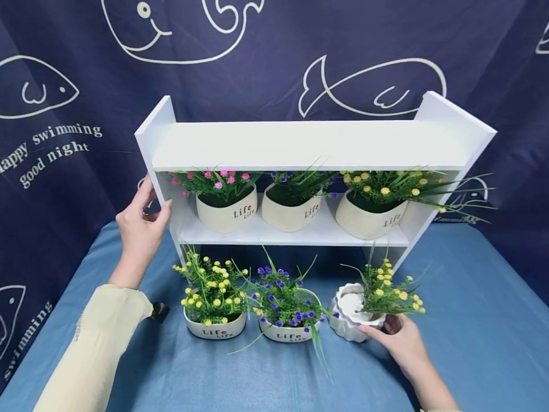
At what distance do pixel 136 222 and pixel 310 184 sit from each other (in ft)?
0.86

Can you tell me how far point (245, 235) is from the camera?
47.0cm

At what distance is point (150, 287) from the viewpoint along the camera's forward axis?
57.1 cm

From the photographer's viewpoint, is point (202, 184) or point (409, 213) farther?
point (409, 213)

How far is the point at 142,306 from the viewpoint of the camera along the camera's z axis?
13.48 inches

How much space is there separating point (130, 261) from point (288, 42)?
1.400 ft

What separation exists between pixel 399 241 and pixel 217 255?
38.1 centimetres

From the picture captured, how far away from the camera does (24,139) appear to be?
1.471 ft

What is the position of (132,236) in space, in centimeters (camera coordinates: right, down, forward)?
(-19.3, 4.7, 34.5)

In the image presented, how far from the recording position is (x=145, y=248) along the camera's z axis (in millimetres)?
356

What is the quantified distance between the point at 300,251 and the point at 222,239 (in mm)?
235

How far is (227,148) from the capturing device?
1.271 ft

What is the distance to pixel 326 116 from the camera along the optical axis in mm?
510

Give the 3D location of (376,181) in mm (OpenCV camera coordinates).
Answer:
(151, -41, 426)

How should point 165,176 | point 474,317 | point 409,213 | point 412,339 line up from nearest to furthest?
point 165,176 → point 412,339 → point 409,213 → point 474,317

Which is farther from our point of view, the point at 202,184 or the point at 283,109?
the point at 283,109

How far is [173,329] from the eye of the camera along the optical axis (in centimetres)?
49.8

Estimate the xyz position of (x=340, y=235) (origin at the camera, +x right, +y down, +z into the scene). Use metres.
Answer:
(0.114, 0.058, 0.490)

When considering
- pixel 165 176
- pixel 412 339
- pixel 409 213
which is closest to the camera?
pixel 165 176

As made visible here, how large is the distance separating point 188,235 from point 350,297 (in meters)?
0.34

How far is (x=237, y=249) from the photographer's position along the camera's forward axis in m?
0.65

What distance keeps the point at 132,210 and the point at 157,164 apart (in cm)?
7.7
